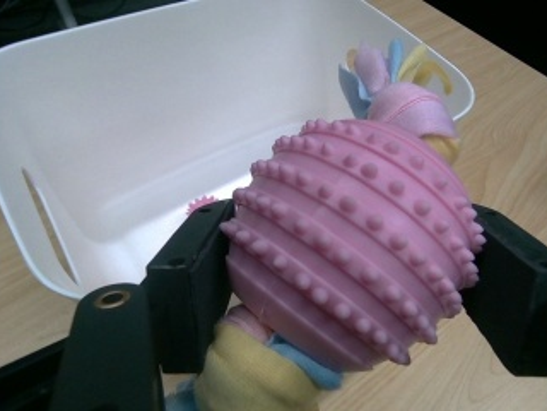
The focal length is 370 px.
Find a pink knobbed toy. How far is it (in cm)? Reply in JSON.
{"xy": [352, 232], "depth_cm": 6.9}
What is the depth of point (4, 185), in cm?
16.5
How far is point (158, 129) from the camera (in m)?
0.305
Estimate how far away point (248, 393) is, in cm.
6.9
